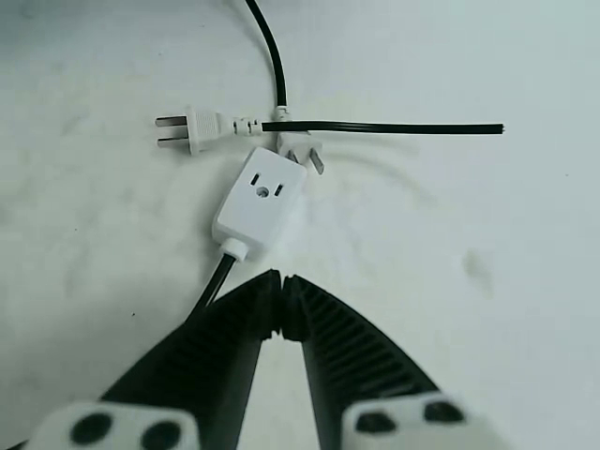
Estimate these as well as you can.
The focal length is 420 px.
Input: Tell me the distance from the viewpoint to the point at 310,41. Report lengths in m. A rough figure will do.
Output: 0.28
Input: How far is it from the point at 396,60 over to the white outlet socket @ 261,192? Report lengths in m. A rough figure will do.
Output: 0.16
Input: Give the depth of the point at 396,60 relative to the camera. Report lengths in m. A rough figure will do.
Output: 0.29
